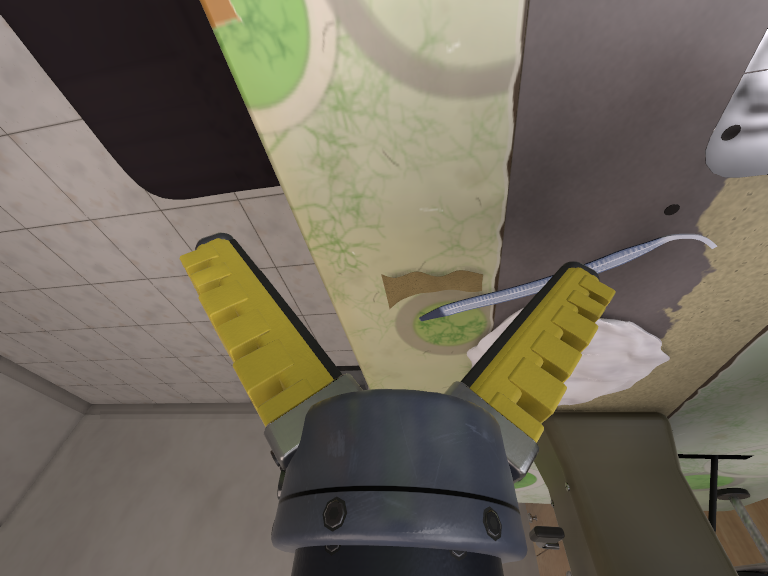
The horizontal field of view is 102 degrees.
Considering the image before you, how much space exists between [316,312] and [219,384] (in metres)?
1.10

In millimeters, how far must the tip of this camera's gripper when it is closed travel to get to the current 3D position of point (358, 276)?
88

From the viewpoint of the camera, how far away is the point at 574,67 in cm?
11.9

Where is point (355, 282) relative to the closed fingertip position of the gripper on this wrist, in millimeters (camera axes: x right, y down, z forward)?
(-25, 5, 89)

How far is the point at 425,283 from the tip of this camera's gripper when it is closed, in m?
0.09

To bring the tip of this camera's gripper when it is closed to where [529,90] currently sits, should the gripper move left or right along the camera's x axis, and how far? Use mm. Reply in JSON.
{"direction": "right", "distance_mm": 53}

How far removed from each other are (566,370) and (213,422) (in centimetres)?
256.5

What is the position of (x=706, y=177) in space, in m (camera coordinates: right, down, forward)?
(0.149, -0.051, 0.145)

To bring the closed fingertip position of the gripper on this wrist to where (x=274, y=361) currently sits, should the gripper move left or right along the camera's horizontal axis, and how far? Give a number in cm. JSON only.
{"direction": "left", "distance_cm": 3.3}

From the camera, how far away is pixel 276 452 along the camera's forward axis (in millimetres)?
63

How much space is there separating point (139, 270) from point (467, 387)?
1628 millimetres

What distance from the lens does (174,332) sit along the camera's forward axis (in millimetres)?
1634

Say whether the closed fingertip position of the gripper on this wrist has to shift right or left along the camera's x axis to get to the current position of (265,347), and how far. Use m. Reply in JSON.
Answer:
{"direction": "left", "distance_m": 0.036}

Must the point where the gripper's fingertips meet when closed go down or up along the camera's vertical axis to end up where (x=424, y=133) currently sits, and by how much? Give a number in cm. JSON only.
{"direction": "up", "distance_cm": 6.1}

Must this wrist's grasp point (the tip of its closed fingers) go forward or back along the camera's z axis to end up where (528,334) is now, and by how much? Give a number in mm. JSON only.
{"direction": "back", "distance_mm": 32}

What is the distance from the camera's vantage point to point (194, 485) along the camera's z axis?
1878mm

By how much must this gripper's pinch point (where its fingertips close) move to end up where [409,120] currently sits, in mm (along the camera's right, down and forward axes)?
(6, -65, 15)

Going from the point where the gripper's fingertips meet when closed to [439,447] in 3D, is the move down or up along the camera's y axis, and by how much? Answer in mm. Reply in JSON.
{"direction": "down", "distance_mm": 36}

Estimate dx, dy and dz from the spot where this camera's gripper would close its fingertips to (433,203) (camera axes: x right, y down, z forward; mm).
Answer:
(20, -36, 43)

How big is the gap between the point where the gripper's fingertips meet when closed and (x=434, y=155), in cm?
6.2
